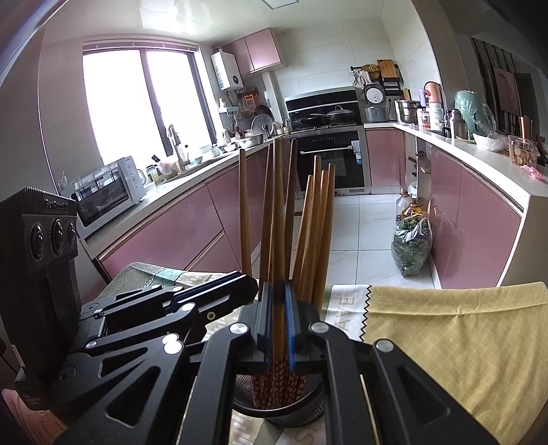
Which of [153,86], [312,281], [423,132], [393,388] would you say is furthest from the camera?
[153,86]

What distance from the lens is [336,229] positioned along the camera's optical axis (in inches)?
69.94

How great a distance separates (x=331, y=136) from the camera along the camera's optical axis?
6.518 feet

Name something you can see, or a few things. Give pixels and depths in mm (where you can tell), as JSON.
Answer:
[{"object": "single chopstick", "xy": [278, 219], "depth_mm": 140}, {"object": "yellow cloth", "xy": [462, 342]}]

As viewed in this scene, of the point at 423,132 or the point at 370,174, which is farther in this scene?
the point at 370,174

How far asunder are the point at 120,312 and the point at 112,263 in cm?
72.1

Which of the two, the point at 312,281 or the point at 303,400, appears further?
the point at 312,281

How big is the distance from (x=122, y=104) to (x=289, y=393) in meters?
1.94

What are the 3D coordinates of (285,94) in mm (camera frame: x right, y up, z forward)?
(125, 1902, 2332)

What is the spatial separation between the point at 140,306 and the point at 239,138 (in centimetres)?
241.3

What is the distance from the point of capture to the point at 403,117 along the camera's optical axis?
144.1 centimetres

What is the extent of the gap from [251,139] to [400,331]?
179.1 cm

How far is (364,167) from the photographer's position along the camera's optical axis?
2.04m

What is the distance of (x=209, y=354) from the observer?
65mm

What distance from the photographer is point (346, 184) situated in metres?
2.23

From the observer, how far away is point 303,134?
6.828 feet

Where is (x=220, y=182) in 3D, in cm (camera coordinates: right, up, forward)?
(-34.4, 34.3, 125.6)

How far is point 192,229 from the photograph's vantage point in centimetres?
102.8
